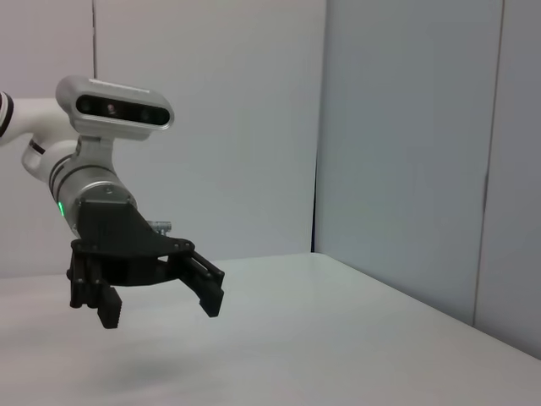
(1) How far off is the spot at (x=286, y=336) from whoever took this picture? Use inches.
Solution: About 24.7 in.
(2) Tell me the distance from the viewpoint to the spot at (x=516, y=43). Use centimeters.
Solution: Maybe 61.3 cm.
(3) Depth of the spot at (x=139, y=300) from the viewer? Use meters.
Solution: Its depth is about 0.726 m.
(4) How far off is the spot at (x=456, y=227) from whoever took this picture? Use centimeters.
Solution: 71.5 cm from the camera.
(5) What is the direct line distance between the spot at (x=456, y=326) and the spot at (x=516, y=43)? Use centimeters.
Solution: They're about 36.3 cm apart.
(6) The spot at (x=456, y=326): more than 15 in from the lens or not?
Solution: yes
